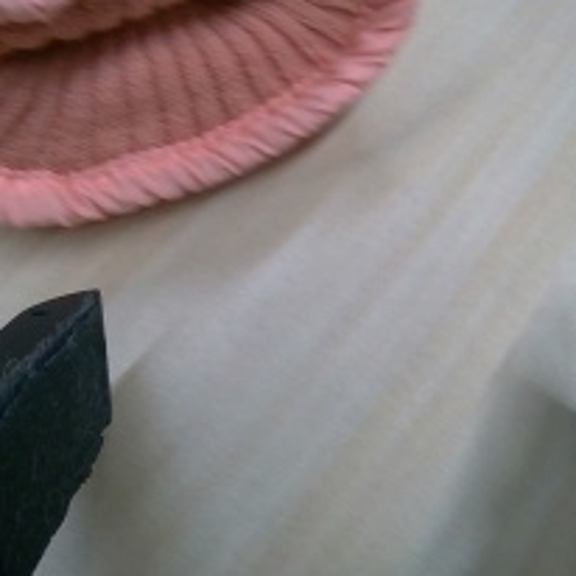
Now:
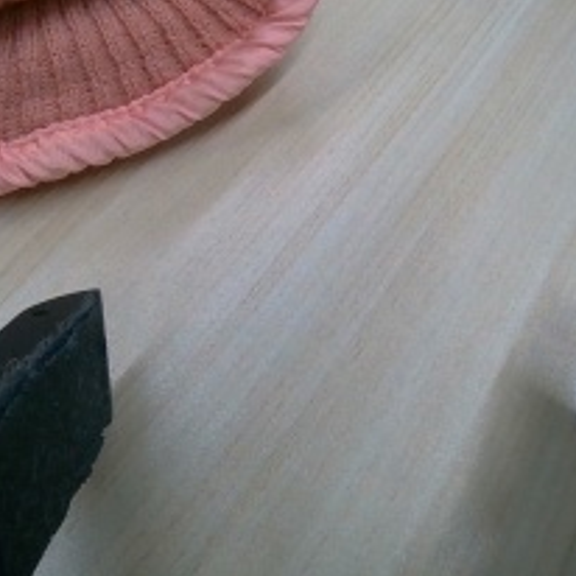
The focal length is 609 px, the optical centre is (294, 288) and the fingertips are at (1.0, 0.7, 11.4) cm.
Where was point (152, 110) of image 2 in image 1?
[226, 143]
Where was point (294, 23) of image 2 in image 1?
[378, 59]
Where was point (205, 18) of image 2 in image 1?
[285, 49]
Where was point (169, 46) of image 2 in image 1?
[248, 77]
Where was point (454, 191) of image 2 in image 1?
[534, 236]
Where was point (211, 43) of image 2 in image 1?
[290, 76]
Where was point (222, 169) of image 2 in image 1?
[293, 205]
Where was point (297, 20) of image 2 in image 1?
[381, 56]
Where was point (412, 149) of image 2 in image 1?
[489, 192]
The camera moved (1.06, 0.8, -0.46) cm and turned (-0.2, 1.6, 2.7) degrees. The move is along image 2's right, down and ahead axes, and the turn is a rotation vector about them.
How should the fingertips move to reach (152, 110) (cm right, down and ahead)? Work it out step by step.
Same point in image 1: (226, 143)
Lens distortion: small
Corrected for the turn = (226, 143) rotated by (0.2, -1.6, -2.7) degrees = (202, 144)
Disparity in x = 202 - 152 = 50 px
Pixels from centre = 202 - 294 = -92 px
Depth = (focal length * move right - pixels from centre * move ahead) / disparity = (609 * 1.06 - (-92) * (-0.46)) / 50 = (645.54 - 42.32) / 50 = 603.22 / 50 = 12.1 cm
Right of the camera = (x - centre x) * depth / focal length = (152 - 294) * 12.1 / 609 = -2.8 cm
Down from the camera = (y - centre y) * depth / focal length = (110 - 288) * 12.1 / 609 = -3.5 cm
Offset = (right, down, depth) - fingertips = (-2.8, -3.5, 12.1) - (1.0, 0.7, 11.4) = (-3.8, -4.2, 0.7) cm
Between the fingers? no
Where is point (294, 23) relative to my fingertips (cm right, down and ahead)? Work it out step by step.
Same point in image 1: (378, 59)
Lens distortion: small
Corrected for the turn = (378, 59) rotated by (0.2, -1.6, -2.7) degrees = (350, 54)
Disparity in x = 350 - 294 = 56 px
Pixels from centre = 350 - 294 = 56 px
Depth = (focal length * move right - pixels from centre * move ahead) / disparity = (609 * 1.06 - 56 * (-0.46)) / 56 = (645.54 - (-25.76)) / 56 = 671.3 / 56 = 12.0 cm
Right of the camera = (x - centre x) * depth / focal length = (294 - 294) * 12.0 / 609 = 0.0 cm
Down from the camera = (y - centre y) * depth / focal length = (23 - 288) * 12.0 / 609 = -5.2 cm
Offset = (right, down, depth) - fingertips = (0.0, -5.2, 12.0) - (1.0, 0.7, 11.4) = (-1.0, -5.9, 0.6) cm
Between the fingers? no
